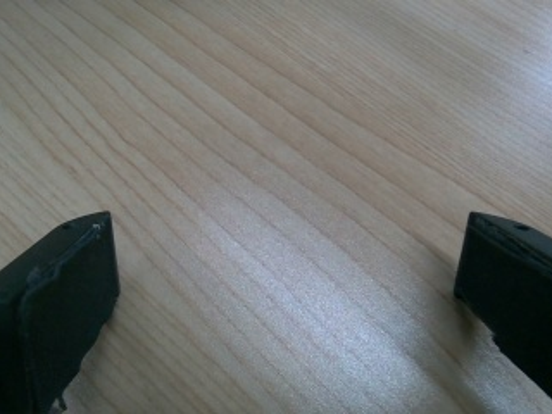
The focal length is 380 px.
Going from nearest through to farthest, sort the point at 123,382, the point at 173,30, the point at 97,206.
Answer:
the point at 123,382 → the point at 97,206 → the point at 173,30

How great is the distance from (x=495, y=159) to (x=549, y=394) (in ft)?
0.252

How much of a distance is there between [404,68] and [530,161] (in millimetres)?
52

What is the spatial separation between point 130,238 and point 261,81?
7.1 cm

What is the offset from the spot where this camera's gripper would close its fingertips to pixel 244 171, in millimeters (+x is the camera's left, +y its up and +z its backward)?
(12, 17, -3)

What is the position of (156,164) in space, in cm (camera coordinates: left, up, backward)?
(3.8, 1.3, -11.6)

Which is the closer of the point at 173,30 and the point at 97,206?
the point at 97,206

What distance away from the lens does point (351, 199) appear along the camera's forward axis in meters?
0.114

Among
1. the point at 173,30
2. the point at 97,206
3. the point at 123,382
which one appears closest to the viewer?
the point at 123,382

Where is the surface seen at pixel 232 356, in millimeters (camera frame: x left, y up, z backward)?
(11, -37, -92)

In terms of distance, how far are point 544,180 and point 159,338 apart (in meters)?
0.122

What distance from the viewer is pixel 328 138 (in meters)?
0.123

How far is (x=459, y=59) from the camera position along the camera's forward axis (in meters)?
0.143

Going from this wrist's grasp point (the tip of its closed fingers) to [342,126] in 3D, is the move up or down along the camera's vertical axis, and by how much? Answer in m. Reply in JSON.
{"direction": "up", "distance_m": 0.033}

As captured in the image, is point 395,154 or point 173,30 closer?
point 395,154

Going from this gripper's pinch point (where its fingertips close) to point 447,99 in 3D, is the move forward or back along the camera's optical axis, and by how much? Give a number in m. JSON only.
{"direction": "forward", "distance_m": 0.021}

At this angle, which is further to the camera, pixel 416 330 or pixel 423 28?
pixel 423 28

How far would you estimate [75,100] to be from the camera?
12.6 centimetres

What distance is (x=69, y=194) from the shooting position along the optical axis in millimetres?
109

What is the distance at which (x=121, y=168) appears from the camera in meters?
0.114

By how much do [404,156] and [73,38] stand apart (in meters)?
0.130

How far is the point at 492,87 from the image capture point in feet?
0.449

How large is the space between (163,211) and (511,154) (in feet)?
0.364

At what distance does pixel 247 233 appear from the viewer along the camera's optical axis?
4.21 inches

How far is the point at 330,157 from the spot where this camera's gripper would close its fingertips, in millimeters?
28

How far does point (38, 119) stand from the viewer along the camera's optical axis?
12.1 cm

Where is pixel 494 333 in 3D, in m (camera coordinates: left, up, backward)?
(-0.044, -0.026, -0.079)
